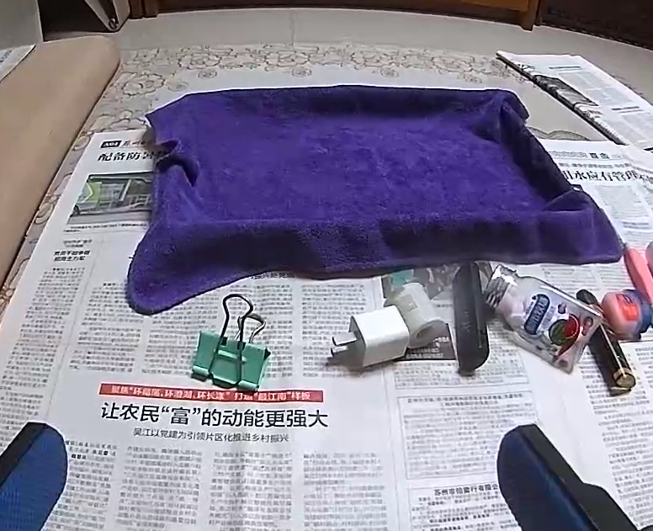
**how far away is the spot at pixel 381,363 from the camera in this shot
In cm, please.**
Close to 31.7 centimeters.

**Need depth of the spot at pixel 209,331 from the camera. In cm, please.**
Close to 31.8 centimeters.

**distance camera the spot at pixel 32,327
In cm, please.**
Somewhere near 31.6 centimeters.

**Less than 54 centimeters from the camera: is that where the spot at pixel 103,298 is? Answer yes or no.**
yes

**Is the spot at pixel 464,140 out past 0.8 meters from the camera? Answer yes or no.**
no

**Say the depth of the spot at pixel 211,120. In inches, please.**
The spot at pixel 211,120 sits about 18.8 inches away.

